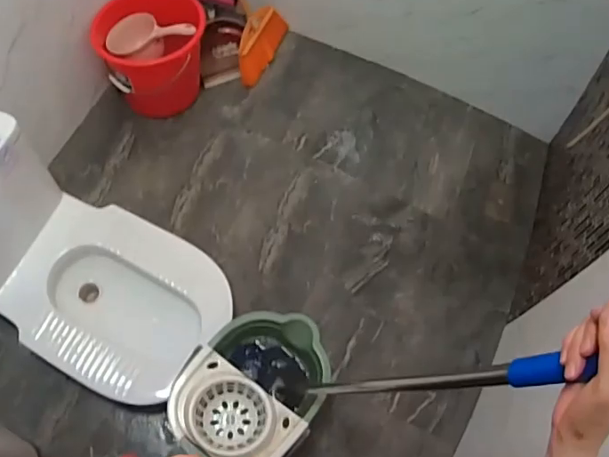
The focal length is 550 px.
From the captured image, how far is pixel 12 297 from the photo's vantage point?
125.1cm

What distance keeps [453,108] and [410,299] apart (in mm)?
670

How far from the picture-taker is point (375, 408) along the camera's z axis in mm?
1376

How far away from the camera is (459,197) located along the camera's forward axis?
1666 millimetres

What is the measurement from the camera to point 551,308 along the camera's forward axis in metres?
1.211

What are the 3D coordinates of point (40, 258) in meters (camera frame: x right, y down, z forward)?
(-0.667, 0.082, 1.280)

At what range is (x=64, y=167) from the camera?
154.2 centimetres

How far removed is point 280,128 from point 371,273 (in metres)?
0.535

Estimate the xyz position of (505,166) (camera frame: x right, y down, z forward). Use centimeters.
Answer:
(66.6, -18.5, 169.7)

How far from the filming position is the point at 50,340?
127.0 centimetres

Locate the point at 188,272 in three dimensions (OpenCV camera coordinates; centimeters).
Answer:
(-28.6, 10.9, 133.7)

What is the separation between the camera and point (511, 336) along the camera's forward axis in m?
1.413

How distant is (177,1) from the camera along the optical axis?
1472 millimetres

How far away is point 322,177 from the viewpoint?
1651 millimetres
